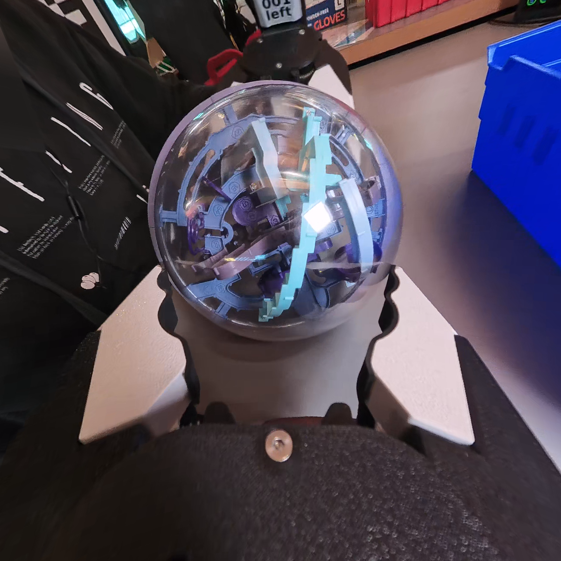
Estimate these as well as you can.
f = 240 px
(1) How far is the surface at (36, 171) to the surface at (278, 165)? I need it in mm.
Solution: about 251 mm
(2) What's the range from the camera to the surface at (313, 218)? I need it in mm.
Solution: about 108 mm
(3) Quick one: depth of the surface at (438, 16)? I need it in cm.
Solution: about 49.0 cm
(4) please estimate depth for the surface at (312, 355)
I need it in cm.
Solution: about 18.8 cm
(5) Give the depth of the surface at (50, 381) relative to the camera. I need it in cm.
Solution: about 23.1 cm
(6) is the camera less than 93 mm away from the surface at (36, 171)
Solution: no
